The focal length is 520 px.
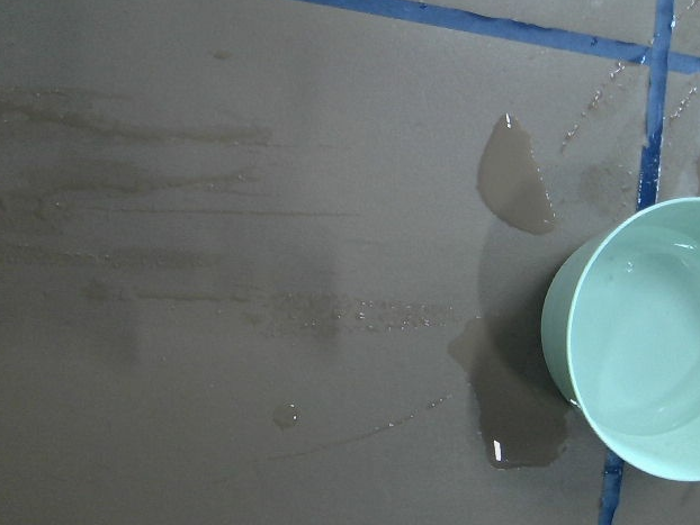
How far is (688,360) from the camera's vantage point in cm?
26.5

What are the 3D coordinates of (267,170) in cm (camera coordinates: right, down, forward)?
(-3.8, -4.3, 24.3)

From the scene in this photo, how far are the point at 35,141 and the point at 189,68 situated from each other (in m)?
0.075

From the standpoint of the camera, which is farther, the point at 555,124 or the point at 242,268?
the point at 555,124

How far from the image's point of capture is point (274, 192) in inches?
9.59

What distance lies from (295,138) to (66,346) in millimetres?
139

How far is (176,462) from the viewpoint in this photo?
0.237 meters

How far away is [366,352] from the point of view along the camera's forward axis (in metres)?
0.249

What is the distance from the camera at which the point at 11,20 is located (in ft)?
0.752

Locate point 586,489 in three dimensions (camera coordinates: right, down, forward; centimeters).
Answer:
(12.0, 11.5, 26.3)

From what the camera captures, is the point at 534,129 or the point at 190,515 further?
the point at 534,129

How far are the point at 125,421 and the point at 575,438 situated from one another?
0.217m

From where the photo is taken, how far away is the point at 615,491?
0.266 m

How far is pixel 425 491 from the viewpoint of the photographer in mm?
252

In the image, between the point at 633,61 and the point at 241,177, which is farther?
the point at 633,61

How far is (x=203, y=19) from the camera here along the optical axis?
9.45 inches

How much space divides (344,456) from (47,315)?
0.149m

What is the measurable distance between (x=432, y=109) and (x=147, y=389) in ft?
0.613

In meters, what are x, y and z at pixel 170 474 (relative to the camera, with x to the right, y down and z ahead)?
(-0.082, 0.097, 0.237)

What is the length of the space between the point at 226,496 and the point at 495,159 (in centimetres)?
20.5

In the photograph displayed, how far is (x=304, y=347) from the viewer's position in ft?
0.804
